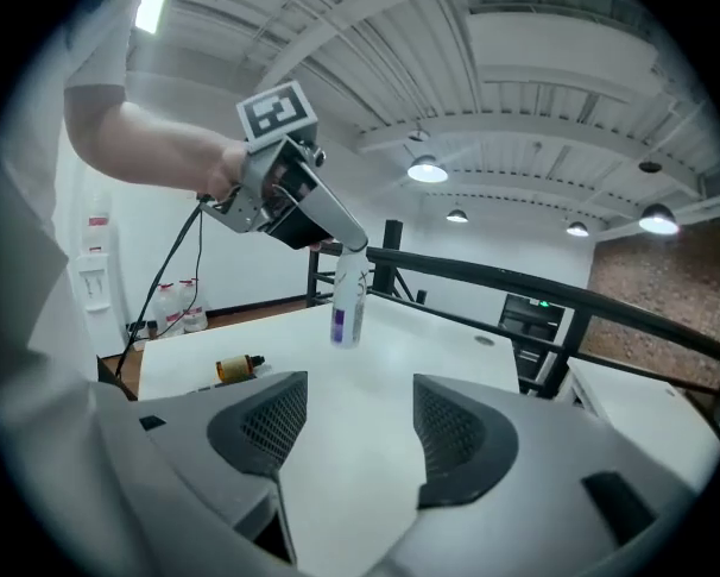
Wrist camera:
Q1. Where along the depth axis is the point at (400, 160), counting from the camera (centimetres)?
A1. The depth is 346.3 centimetres.

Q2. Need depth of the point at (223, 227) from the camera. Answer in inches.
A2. Around 68.1 inches.

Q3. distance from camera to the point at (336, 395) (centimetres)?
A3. I'd estimate 25.8 centimetres.

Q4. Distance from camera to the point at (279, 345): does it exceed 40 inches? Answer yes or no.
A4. no

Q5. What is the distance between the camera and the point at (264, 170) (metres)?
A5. I'd estimate 0.126 metres.

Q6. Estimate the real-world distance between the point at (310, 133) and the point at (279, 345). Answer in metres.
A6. About 0.378 metres, straight-line.

